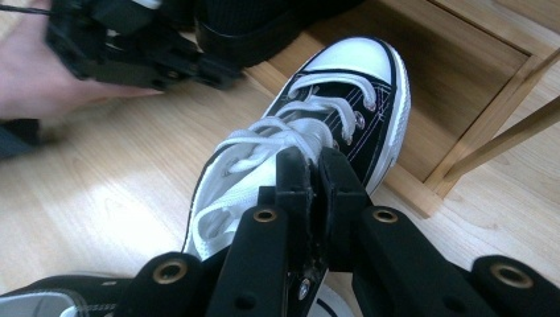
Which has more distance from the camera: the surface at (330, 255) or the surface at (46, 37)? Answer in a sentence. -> It's the surface at (46, 37).
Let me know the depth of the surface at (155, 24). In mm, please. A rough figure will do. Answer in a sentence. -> The camera is 208 millimetres from the surface at (155, 24).
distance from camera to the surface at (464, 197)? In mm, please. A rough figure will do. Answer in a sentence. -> The camera is 249 millimetres from the surface at (464, 197).
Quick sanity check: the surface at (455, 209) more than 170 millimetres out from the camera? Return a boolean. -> True
